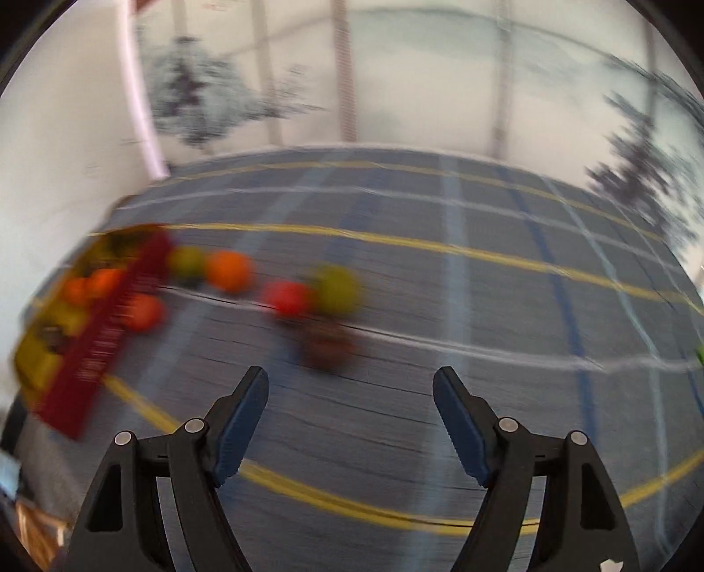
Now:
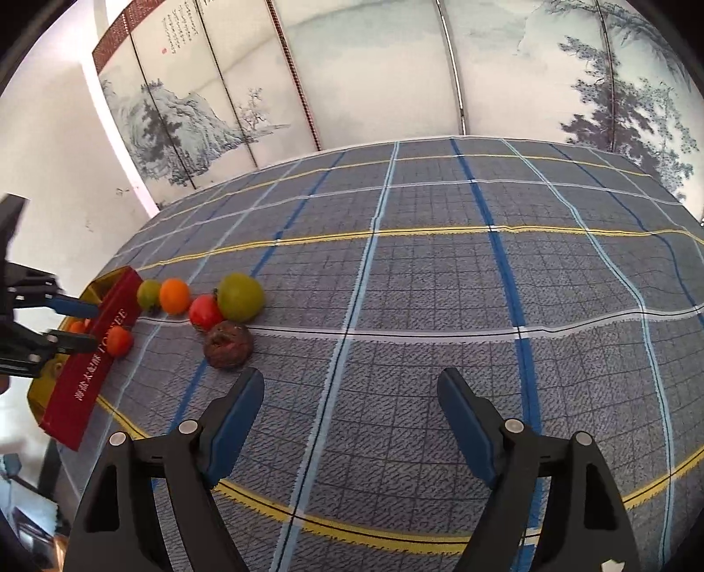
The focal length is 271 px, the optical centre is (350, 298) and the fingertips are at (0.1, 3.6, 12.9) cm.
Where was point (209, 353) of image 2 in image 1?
[314, 353]
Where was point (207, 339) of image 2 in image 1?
[304, 335]
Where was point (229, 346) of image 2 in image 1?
[341, 348]
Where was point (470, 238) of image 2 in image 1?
[535, 272]
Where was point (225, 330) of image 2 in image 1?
[327, 327]
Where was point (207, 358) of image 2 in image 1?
[303, 357]
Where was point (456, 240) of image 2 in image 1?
[525, 271]
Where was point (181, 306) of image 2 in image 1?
[241, 285]
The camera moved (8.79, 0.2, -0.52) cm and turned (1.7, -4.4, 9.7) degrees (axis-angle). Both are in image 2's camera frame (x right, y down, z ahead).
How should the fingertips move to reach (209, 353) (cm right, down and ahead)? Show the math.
Same point in image 1: (314, 353)
Lens distortion: too large to triangulate
Estimated depth ≈ 15.8 cm
Right of the camera ≈ -9.3 cm
Down from the camera ≈ 3.7 cm
Offset = (right, down, depth) - fingertips = (-9.3, 3.7, 15.8) - (0.1, 3.6, 12.9) = (-9.4, 0.1, 2.9) cm
Between the fingers? no
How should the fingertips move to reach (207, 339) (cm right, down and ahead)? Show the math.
Same point in image 1: (304, 335)
Lens distortion: too large to triangulate
Estimated depth ≈ 16.4 cm
Right of the camera ≈ -9.7 cm
Down from the camera ≈ 2.8 cm
Offset = (right, down, depth) - fingertips = (-9.7, 2.8, 16.4) - (0.1, 3.6, 12.9) = (-9.8, -0.8, 3.5) cm
Between the fingers? no
